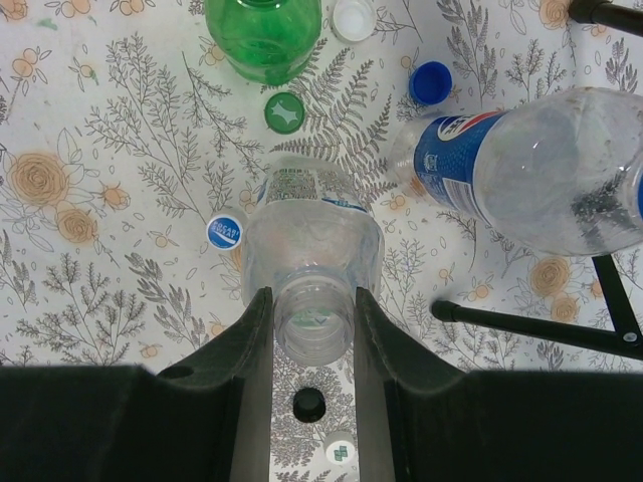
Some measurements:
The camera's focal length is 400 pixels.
fingertip plane to the green bottle ... 104 millimeters
the green cap at x=284, y=110 along-axis offset from the fingertips ... 178 millimeters
the white cap at x=354, y=15 forward offset from the fingertips along the tool axis ... 224 millimeters
lateral correction for the green cap at x=284, y=110 ... left
